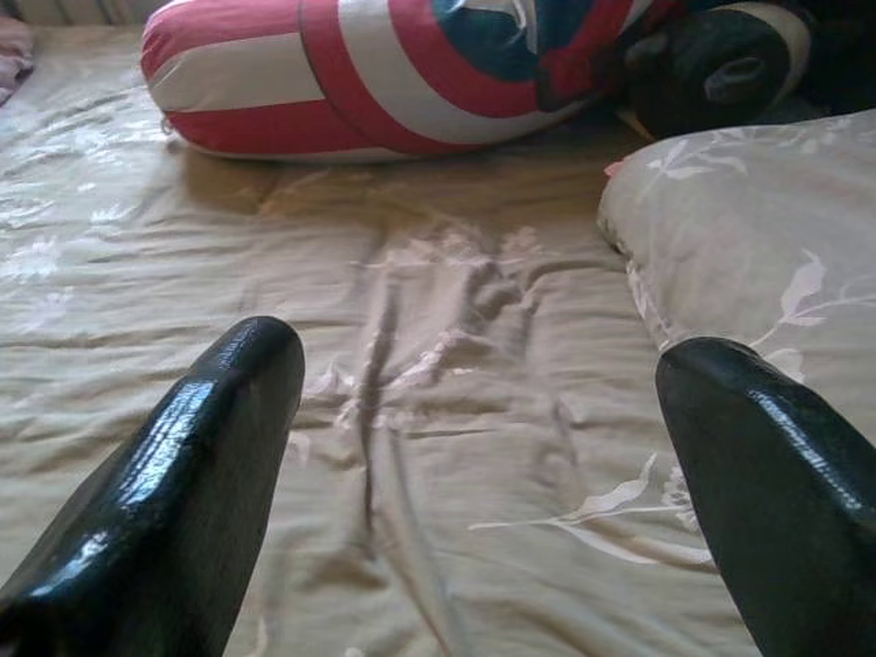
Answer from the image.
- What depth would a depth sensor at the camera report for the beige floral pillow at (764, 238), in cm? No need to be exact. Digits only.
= 41
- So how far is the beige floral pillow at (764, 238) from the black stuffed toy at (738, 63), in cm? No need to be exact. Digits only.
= 27
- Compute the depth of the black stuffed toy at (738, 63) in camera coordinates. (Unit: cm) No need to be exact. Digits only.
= 58
